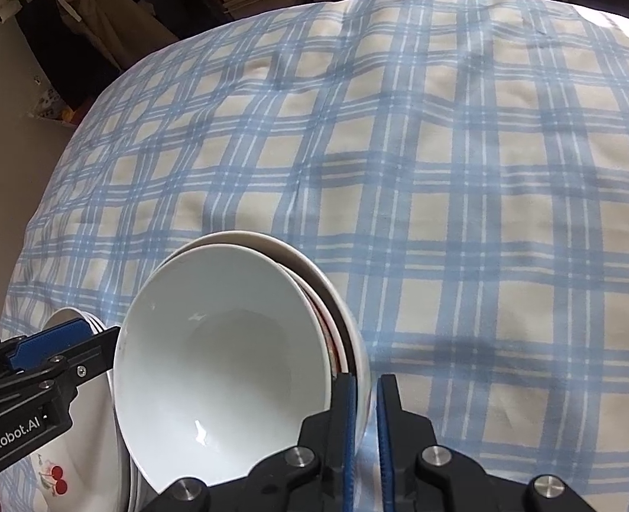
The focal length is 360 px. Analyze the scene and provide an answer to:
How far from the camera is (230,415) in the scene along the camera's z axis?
0.15m

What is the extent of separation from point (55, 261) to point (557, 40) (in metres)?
0.51

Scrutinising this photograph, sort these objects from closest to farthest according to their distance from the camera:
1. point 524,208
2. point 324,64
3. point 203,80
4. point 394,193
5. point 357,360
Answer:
point 357,360 → point 524,208 → point 394,193 → point 324,64 → point 203,80

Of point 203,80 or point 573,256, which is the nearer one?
point 573,256

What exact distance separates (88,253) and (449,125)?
321 millimetres

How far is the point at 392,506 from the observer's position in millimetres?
61

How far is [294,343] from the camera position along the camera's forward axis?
0.439 feet

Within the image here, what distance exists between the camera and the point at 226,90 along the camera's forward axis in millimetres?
308

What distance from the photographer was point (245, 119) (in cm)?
27.2

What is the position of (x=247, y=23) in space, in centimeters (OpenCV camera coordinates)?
(-8.7, -27.5, 36.4)

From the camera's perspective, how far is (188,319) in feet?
0.51

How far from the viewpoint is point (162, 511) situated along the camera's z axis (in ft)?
0.19

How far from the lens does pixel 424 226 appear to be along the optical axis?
187 mm

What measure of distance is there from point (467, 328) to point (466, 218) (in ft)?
0.20

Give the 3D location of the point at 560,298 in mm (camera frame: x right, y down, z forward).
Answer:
(118, 18, 146)

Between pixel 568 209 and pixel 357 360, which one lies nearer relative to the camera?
pixel 357 360

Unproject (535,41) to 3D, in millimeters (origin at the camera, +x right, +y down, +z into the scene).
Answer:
(164, -176, 212)

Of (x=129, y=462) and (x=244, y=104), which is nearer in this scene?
(x=129, y=462)

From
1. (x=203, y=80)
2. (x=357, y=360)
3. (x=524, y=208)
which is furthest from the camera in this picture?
(x=203, y=80)

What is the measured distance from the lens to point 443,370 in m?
0.16

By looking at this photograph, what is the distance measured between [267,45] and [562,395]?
0.36 meters

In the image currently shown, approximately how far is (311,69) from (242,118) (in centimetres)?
7.2

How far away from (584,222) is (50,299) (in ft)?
1.46
